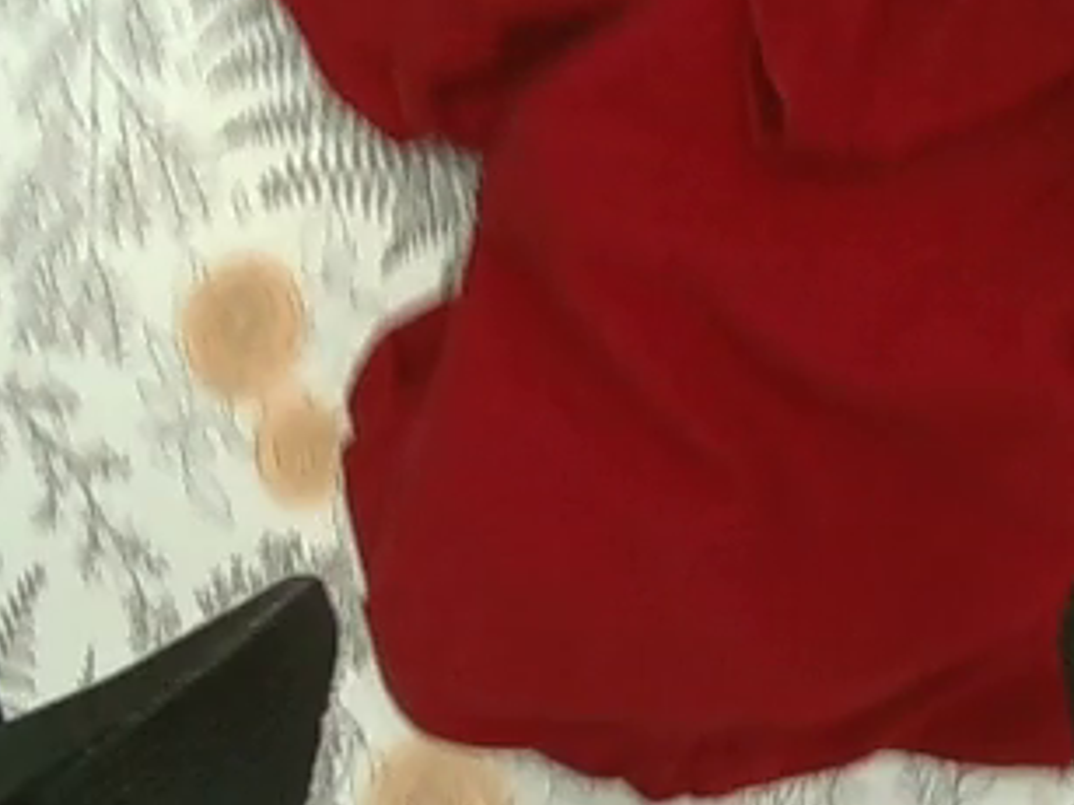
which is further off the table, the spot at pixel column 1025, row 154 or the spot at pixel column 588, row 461 spot at pixel column 588, row 461
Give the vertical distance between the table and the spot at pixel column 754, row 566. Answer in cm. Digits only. 5.3
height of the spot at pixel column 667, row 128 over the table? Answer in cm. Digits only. 7.0
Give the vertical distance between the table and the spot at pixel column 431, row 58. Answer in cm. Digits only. 2.0
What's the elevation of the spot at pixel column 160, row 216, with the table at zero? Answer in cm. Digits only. 0.0
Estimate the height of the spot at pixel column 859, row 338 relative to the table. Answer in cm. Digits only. 5.9
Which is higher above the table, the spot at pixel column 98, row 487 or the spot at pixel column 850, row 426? spot at pixel column 850, row 426
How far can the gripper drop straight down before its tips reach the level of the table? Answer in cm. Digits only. 19.7
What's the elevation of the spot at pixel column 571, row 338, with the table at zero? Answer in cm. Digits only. 6.6
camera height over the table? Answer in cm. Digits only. 34.4
